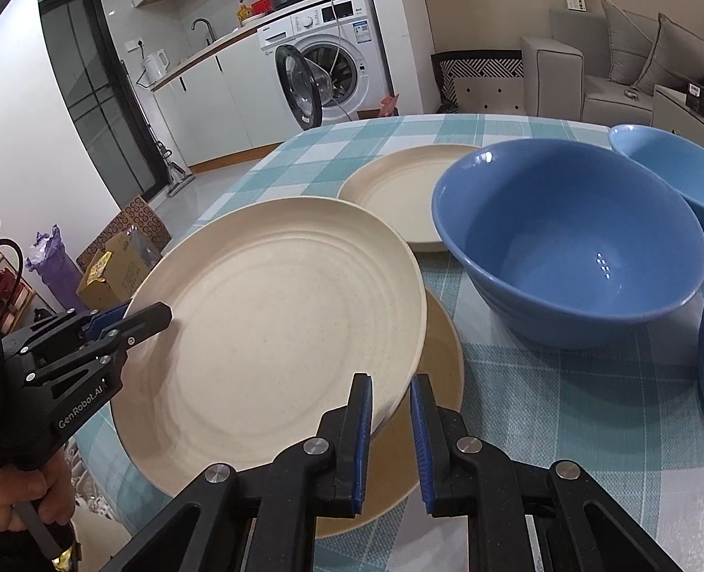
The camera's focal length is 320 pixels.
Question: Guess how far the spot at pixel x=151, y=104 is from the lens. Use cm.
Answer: That's 186.1 centimetres.

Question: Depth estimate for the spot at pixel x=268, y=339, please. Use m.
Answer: About 0.181 metres from the camera.

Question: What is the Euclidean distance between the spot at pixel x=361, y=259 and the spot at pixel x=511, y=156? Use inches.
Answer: My estimate is 5.4 inches.

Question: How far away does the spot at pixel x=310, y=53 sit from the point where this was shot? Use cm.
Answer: It's about 128.4 centimetres away.

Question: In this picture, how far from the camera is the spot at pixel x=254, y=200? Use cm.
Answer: Roughly 45.4 centimetres.

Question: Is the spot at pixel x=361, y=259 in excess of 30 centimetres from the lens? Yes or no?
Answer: No

